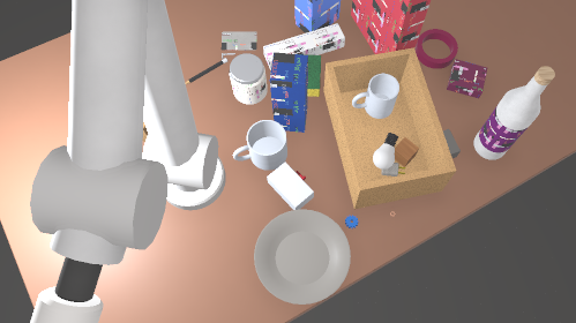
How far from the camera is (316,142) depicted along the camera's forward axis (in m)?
1.193

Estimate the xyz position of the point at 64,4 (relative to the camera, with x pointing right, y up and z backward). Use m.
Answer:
(-1.027, 0.724, -2.510)

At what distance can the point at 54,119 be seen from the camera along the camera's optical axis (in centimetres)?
123.1

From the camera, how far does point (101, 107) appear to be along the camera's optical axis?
60.7 centimetres

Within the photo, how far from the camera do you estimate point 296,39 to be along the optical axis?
1.259m

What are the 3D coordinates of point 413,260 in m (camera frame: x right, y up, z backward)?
(0.489, -0.383, -1.994)

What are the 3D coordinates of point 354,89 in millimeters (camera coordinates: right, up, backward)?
(160, 170, -1236)

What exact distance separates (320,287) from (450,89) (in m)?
0.566

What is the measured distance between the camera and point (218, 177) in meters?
1.128

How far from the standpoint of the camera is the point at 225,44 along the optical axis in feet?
4.272

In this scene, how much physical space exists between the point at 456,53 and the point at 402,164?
0.323 m

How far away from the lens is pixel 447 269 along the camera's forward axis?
197.6cm

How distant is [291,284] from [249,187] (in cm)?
23.2

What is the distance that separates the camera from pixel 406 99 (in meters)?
1.223

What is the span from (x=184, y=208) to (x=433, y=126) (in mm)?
551

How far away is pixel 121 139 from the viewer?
2.027 feet
